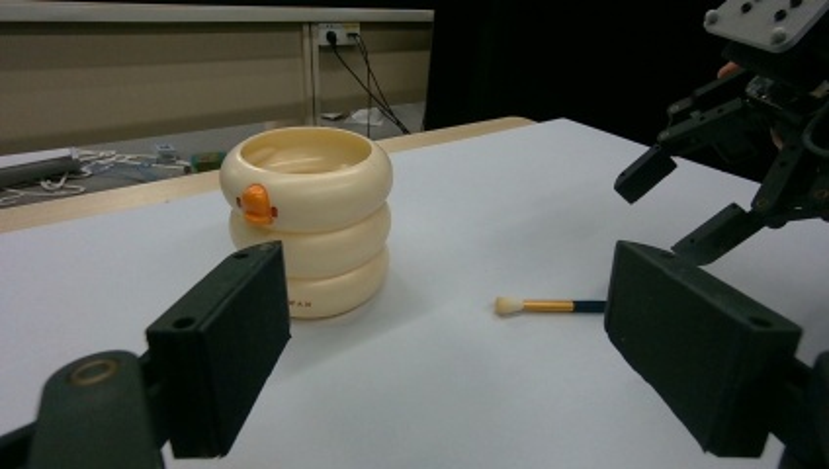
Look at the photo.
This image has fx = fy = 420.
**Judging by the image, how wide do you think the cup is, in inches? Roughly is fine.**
4 inches.

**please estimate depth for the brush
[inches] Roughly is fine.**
11 inches.

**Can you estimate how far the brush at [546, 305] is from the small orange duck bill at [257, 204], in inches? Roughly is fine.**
8 inches.

